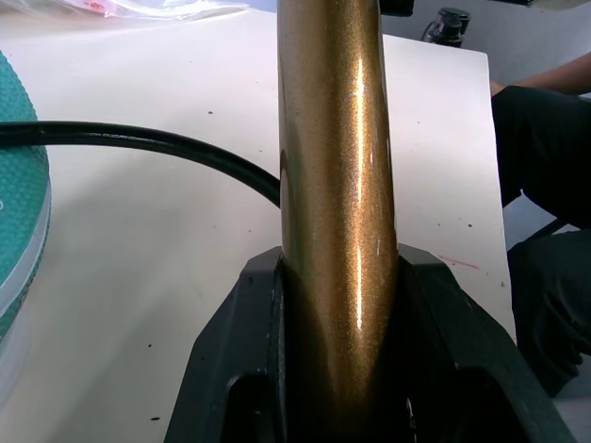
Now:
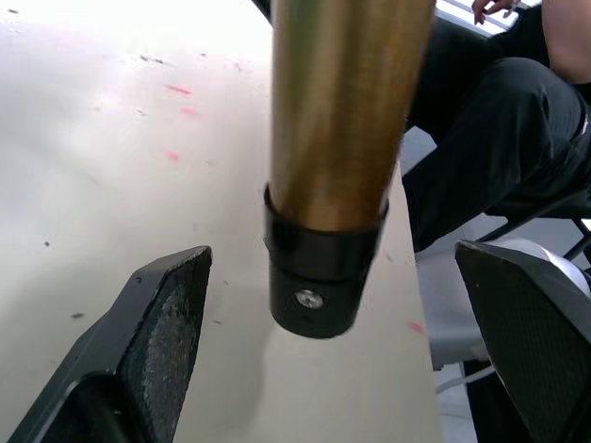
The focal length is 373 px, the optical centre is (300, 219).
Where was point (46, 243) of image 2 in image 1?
[151, 346]
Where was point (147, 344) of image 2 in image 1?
on the gripper
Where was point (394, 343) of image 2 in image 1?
out of view
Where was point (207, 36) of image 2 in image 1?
hidden
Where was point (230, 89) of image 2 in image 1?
hidden
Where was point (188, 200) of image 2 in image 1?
hidden
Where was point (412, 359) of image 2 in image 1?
out of view
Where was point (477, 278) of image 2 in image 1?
on the gripper
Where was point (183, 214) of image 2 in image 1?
hidden
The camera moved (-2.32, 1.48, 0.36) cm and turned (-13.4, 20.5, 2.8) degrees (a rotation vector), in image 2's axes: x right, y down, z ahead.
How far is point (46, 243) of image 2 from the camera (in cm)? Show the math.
Same point in image 1: (151, 346)
Lens distortion: small
Corrected for the turn = (151, 346) rotated by (13.4, -20.5, -2.8) degrees = (-16, 284)
Shift in x = -16 - 46 = -62 px
Pixels from centre = -16 - 300 = -316 px
Depth = (focal length × move right - pixels from centre × move ahead) / shift = (373 × (-2.32) - (-316) × 0.36) / (-62) = (-865.36 - (-113.76)) / (-62) = -751.6 / (-62) = 12.1 cm
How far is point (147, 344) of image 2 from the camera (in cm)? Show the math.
Same point in image 1: it moves with the camera, so can't triangulate
Depth ≈ 6.3 cm
